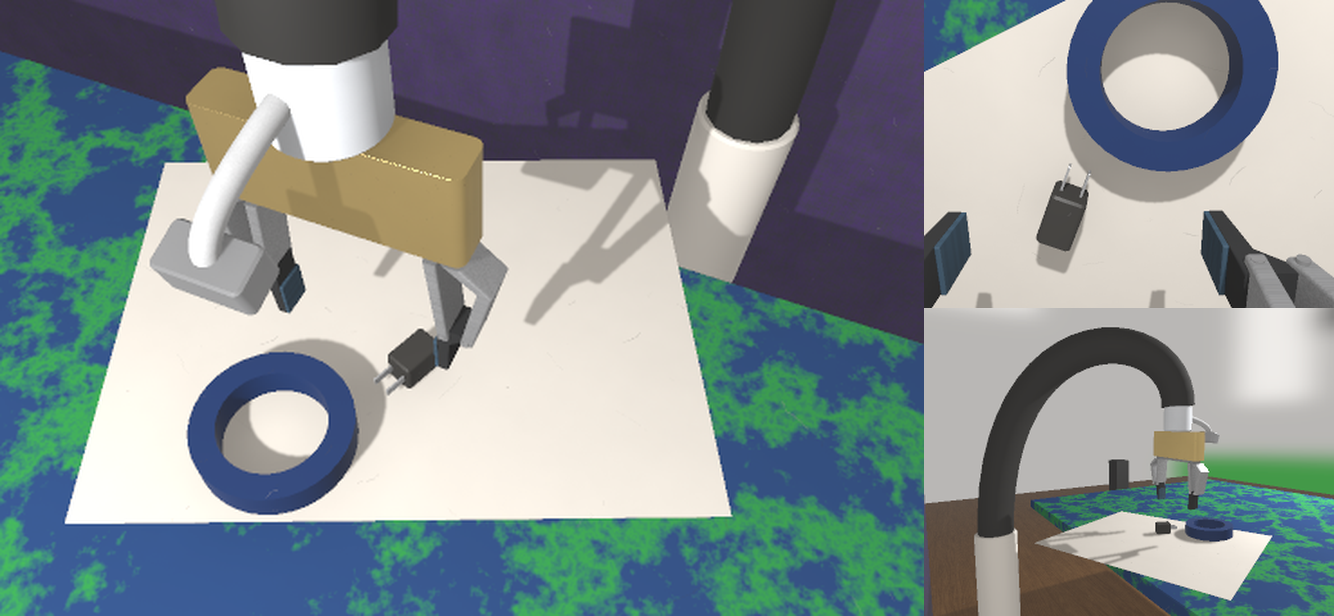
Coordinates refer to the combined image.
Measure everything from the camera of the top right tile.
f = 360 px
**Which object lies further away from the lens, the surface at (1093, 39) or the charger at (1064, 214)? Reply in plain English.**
Of the surface at (1093, 39) and the charger at (1064, 214), the one farther from the camera is the charger at (1064, 214).

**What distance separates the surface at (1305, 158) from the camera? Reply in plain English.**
Measured from the camera, the surface at (1305, 158) is 0.236 meters away.

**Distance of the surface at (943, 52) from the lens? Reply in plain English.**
Relative to the camera, the surface at (943, 52) sits at a depth of 0.204 meters.

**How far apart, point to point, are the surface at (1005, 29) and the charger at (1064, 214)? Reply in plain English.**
The real-world distance between the surface at (1005, 29) and the charger at (1064, 214) is approximately 0.115 meters.

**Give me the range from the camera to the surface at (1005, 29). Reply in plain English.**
Relative to the camera, the surface at (1005, 29) sits at a depth of 0.202 meters.

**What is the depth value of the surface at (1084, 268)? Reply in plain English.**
Measured from the camera, the surface at (1084, 268) is 0.257 meters away.

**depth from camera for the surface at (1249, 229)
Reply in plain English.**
The surface at (1249, 229) has a depth from the camera of 0.251 meters.

